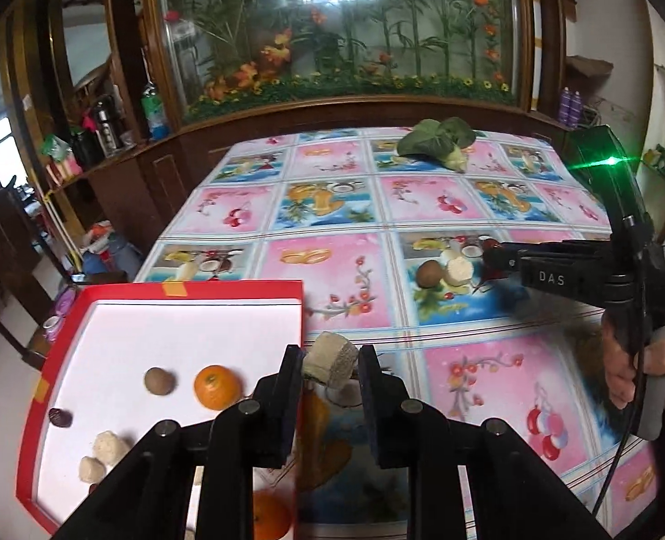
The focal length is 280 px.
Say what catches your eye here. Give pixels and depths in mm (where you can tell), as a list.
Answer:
- longan [159, 381]: 167 mm
- box [81, 318]
- green-labelled bottle [153, 107]: 990 mm
- dark flask [104, 123]

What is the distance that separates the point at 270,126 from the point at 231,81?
0.312m

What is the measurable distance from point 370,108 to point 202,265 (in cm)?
112.1

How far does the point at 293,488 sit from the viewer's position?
12.7 centimetres

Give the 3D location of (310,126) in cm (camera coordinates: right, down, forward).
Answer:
(-10.0, -64.8, 116.0)

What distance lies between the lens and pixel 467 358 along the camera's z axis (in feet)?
0.632

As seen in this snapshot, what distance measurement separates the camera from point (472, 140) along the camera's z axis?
1.411ft

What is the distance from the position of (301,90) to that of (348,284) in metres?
1.212

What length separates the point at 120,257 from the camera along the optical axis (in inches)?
48.39

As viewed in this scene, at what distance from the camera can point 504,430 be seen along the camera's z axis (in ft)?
0.187

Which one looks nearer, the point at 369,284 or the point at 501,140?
the point at 369,284

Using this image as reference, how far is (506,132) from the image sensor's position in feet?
3.648

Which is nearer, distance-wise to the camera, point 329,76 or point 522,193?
point 522,193

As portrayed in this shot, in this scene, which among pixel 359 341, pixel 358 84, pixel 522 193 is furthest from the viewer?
pixel 358 84

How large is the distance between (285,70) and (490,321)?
1.313m

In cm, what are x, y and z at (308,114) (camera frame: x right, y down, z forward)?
(-10.4, -69.1, 112.1)

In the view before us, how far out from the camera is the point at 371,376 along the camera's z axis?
0.090 meters

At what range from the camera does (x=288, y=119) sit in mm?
1133
